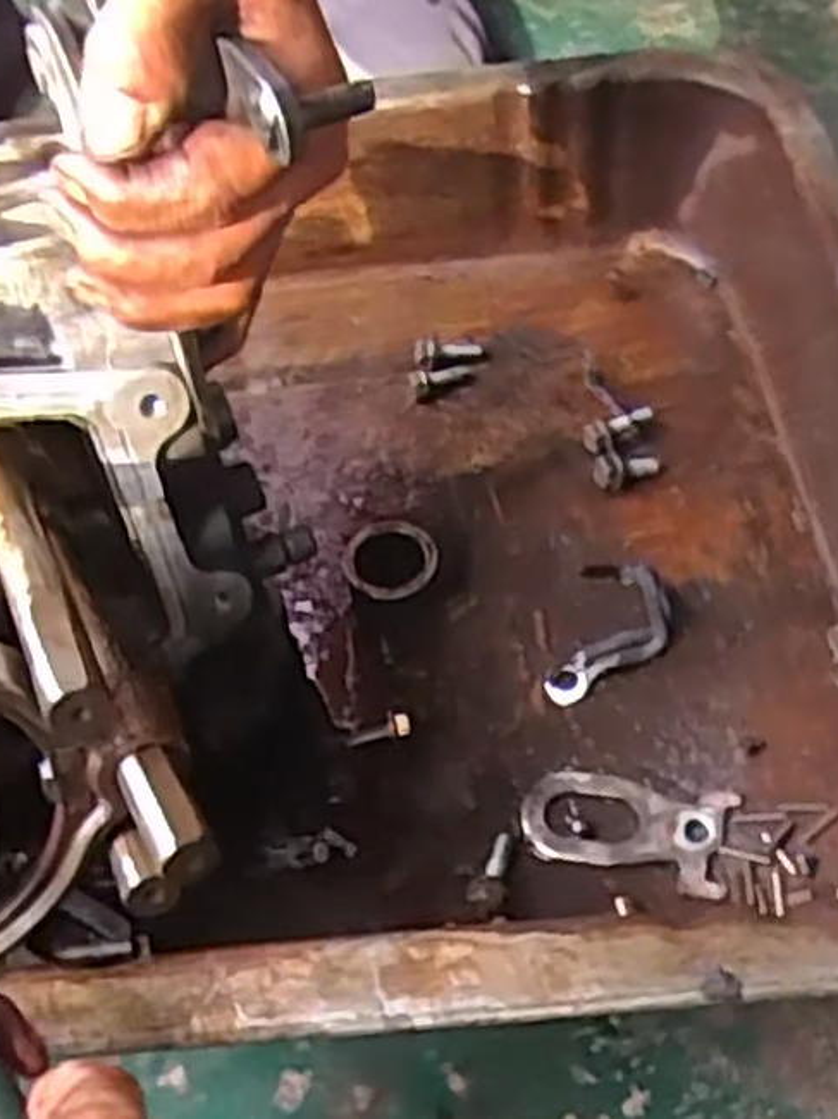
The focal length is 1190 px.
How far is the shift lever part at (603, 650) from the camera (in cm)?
48.0
